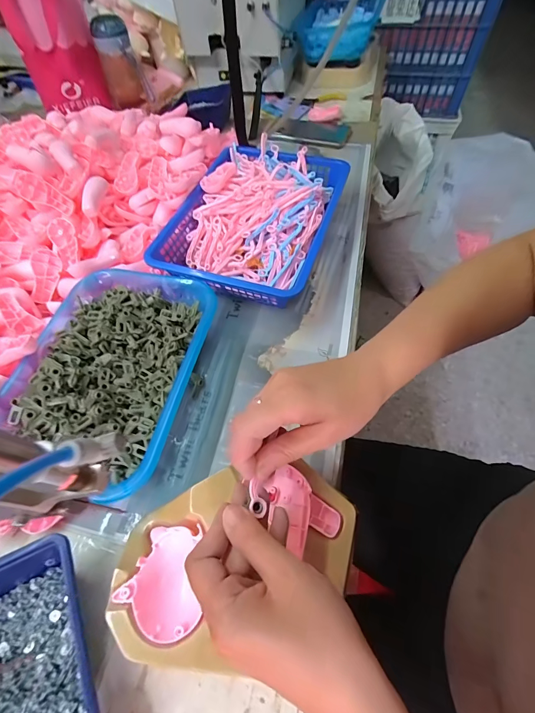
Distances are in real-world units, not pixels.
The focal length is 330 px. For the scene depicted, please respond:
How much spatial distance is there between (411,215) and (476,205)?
20.2cm

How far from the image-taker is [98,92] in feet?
2.154

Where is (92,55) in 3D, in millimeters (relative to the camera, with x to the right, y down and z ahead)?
(-333, -572, 628)

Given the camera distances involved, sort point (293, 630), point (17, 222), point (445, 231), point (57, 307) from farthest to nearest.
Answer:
point (445, 231) > point (17, 222) > point (57, 307) > point (293, 630)

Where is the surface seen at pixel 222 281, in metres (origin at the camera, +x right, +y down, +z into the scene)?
(-0.055, -0.090, 0.400)

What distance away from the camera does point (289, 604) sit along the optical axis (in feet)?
0.581

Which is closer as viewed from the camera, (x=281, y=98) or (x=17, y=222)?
(x=17, y=222)

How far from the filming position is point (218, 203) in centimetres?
47.7

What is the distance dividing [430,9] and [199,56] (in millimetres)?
696

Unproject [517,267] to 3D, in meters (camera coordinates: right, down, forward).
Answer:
(0.218, -0.078, 0.288)

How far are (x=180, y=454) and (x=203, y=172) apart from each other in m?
0.424

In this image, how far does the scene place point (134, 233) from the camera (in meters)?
0.480

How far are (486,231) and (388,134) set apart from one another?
490 mm

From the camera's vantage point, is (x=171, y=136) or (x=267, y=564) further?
(x=171, y=136)

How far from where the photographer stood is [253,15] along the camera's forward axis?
1.957 feet

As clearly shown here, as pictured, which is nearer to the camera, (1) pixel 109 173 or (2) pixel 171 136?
(1) pixel 109 173

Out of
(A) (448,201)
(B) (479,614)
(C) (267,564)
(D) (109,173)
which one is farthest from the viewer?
(A) (448,201)

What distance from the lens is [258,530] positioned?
21.3cm

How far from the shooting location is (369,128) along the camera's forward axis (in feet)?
2.226

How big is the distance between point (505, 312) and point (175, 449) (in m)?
0.358

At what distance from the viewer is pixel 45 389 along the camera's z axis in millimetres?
324

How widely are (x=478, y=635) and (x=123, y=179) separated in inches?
25.79

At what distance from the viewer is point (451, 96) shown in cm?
112.1
